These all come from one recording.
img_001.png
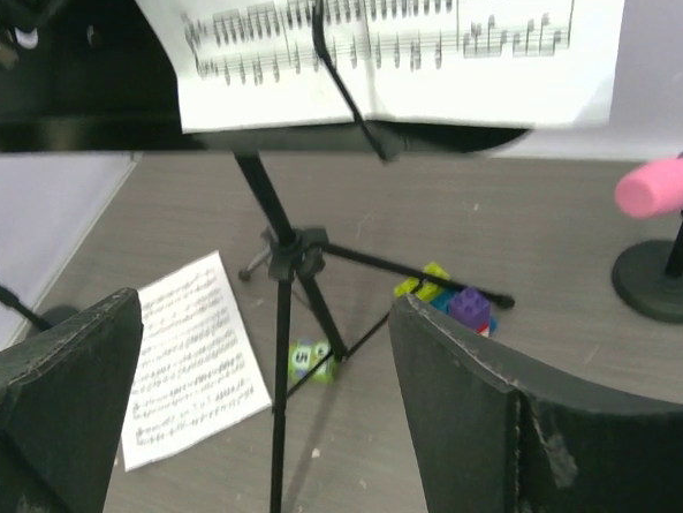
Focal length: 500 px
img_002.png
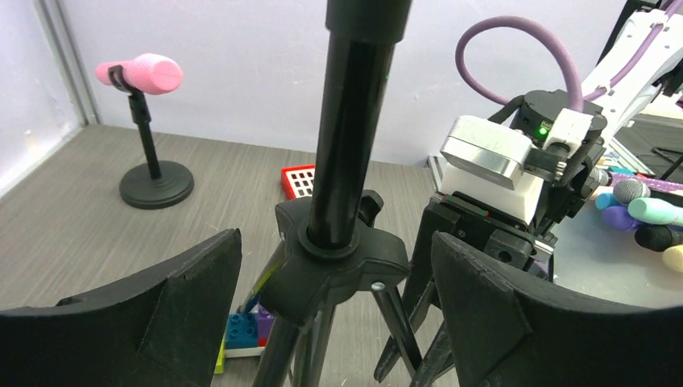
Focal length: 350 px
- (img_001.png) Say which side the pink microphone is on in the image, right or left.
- right
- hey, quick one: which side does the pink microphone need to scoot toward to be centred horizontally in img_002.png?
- right
